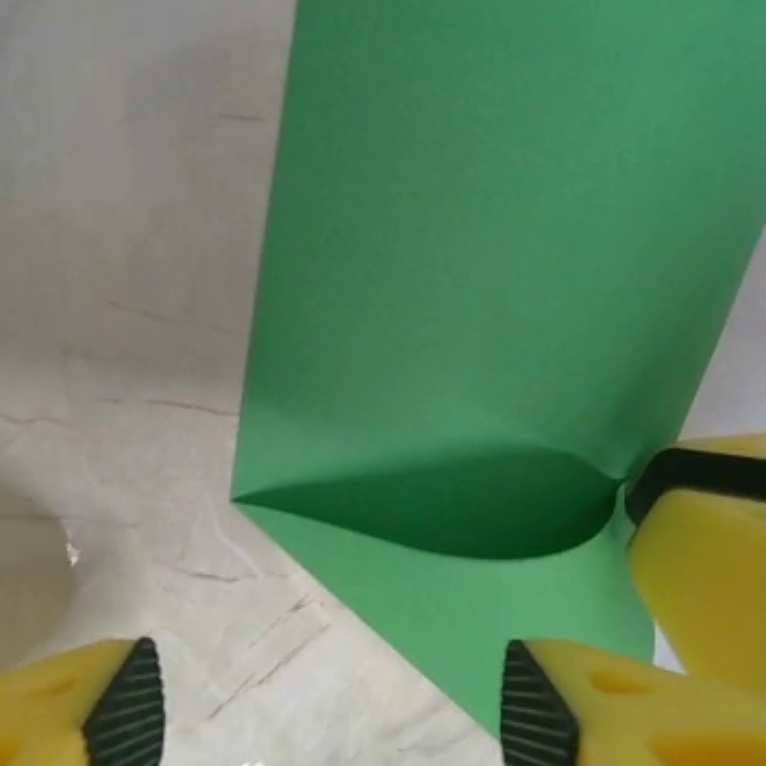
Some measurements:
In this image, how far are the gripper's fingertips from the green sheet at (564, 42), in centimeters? 8.5
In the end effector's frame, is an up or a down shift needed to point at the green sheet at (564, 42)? up
